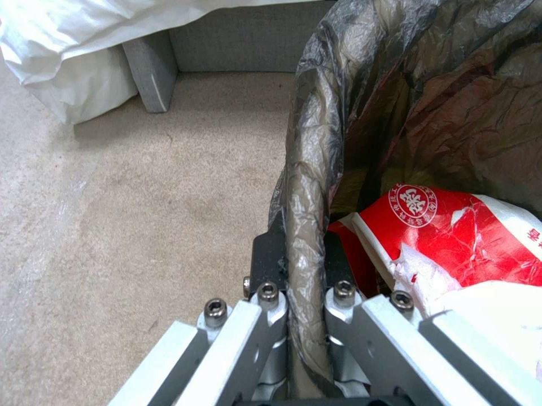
From where this photo was taken, how far away is the spot at (507, 73), in inches?
Answer:
Around 6.3in.
Tell me: the spot at (495, 175) or the spot at (243, 230), which is nearer the camera?
Answer:
The spot at (495, 175).
What's the z-distance of the spot at (54, 192) from the camera, in inches?
Answer:
Around 24.0in.
Of the spot at (515, 135) and the spot at (490, 31), is the latter farther from the camera? Return a boolean.
Answer:
False
Checking: how far is the spot at (94, 242) from my camera right now, in inches?
Answer:
Around 21.4in.
Estimate how far the spot at (490, 31) lies from the spot at (507, 73) in the physical scene. Answer in inches.
Answer:
Around 1.2in.
